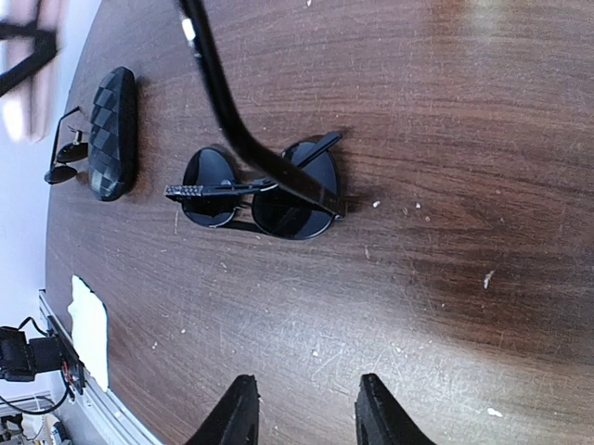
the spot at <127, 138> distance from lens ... 27.4 centimeters
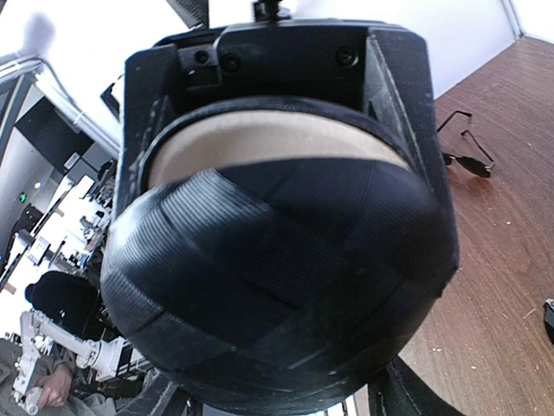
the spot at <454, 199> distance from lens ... 40.5 centimeters
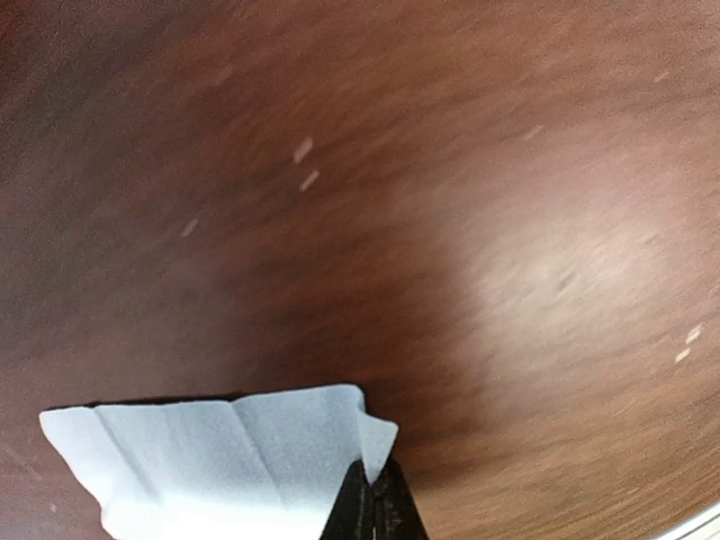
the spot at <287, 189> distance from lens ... 6.8 centimeters
